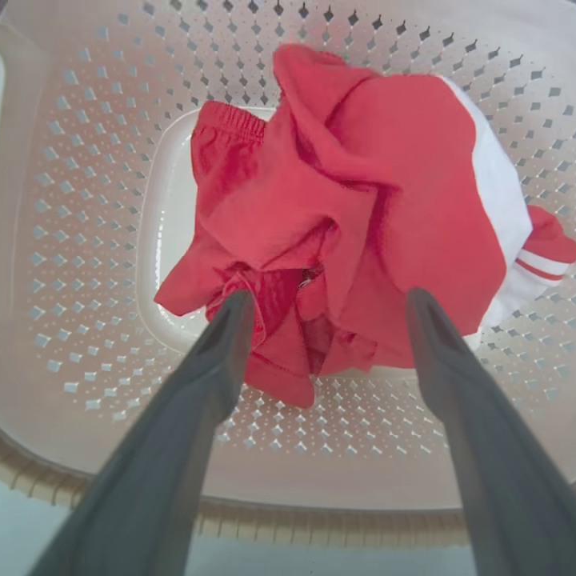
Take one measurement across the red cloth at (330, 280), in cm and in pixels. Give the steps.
True size ~ 17.7 cm
Edge pixels: (302, 405), (378, 76)
Size in pixels = sqrt((378 - 302)**2 + (405 - 76)**2) = 338 px
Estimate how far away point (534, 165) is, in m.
0.242
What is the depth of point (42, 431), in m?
0.148
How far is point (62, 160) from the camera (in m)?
0.196
